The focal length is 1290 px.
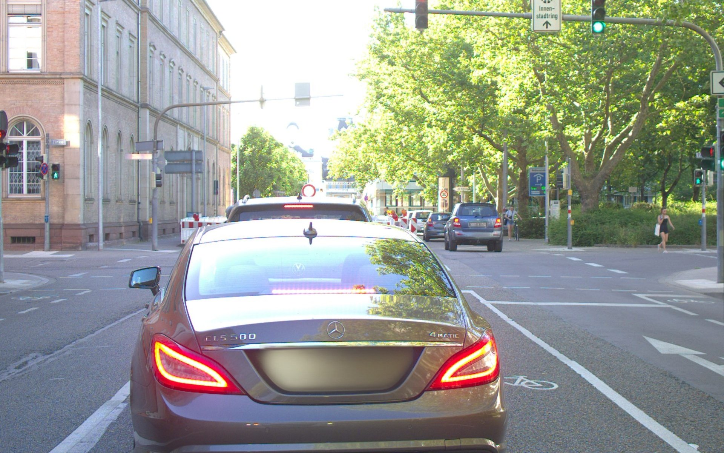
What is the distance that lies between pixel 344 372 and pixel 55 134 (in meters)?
40.2

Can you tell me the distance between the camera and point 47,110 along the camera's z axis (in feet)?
145

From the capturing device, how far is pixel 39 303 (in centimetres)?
2093

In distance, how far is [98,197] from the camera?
45.5 m

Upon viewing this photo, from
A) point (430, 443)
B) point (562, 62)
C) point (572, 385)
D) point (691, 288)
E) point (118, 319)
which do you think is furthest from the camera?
point (562, 62)

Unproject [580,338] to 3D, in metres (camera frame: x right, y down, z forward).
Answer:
(2.63, 1.38, 15.42)

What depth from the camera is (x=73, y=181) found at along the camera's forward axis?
146 ft

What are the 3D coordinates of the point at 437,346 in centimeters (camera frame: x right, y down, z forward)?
(35, 55, 579)

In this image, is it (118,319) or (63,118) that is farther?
(63,118)

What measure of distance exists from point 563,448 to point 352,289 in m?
1.90

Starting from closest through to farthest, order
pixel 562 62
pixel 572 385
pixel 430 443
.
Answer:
pixel 430 443
pixel 572 385
pixel 562 62

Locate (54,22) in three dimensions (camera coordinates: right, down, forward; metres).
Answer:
(-10.47, -6.80, 44.38)

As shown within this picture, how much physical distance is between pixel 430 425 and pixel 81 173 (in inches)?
1571

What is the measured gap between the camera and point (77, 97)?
145 feet

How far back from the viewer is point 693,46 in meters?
45.4

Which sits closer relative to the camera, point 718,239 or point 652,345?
point 652,345

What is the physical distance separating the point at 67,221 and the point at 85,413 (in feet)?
117

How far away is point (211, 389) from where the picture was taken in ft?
18.8

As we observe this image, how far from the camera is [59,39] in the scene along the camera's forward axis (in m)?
44.3

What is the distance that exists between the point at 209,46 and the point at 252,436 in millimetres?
71910

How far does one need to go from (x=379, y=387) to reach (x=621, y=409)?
476 centimetres

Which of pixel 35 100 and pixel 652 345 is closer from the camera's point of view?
pixel 652 345

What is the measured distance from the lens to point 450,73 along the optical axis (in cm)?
6604
